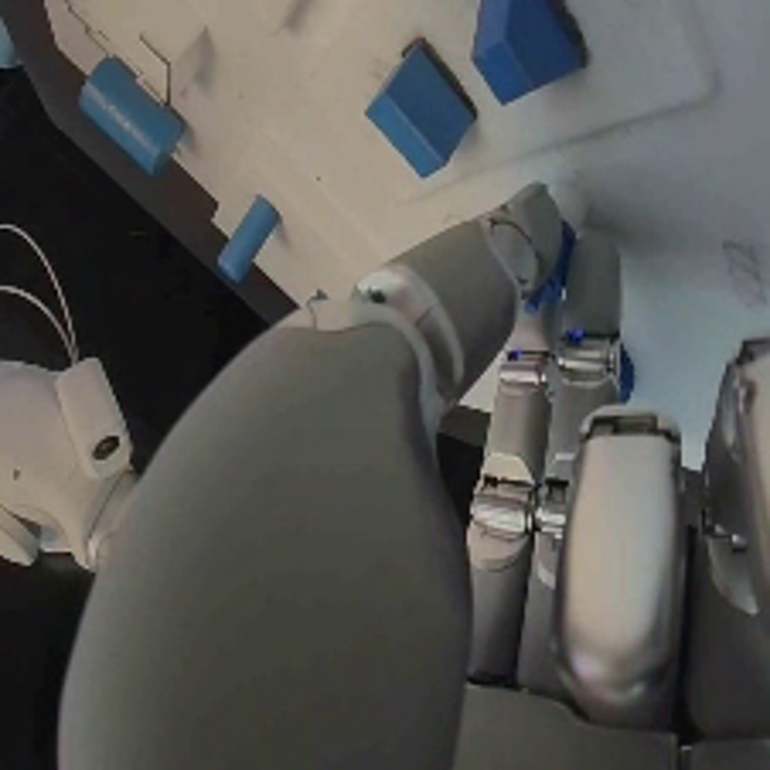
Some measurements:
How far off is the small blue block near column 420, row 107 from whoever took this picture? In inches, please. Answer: About 3.9 inches.
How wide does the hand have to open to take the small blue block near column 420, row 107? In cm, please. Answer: About 2.0 centimeters.
